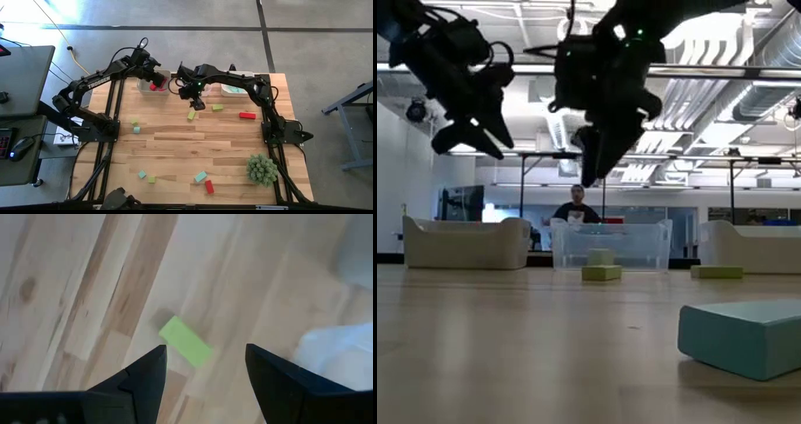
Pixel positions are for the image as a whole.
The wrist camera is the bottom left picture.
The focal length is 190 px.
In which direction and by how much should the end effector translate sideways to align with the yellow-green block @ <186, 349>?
left by 1.5 cm
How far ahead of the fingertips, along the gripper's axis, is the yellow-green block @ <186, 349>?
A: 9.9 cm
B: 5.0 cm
A
